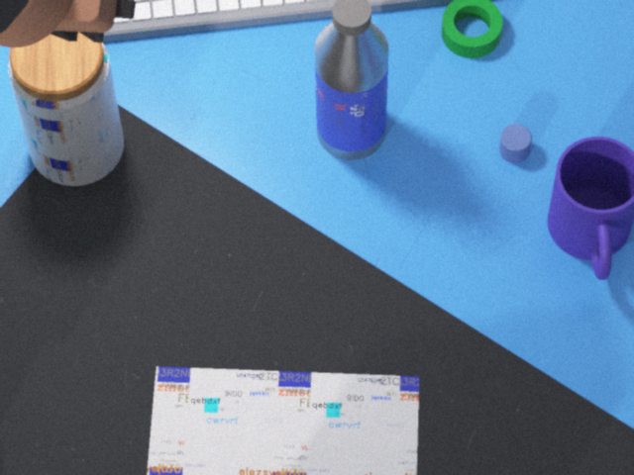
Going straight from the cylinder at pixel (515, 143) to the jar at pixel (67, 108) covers 0.4 metres.
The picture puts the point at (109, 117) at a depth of 1.7 metres.
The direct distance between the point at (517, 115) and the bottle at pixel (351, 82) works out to 0.2 metres.
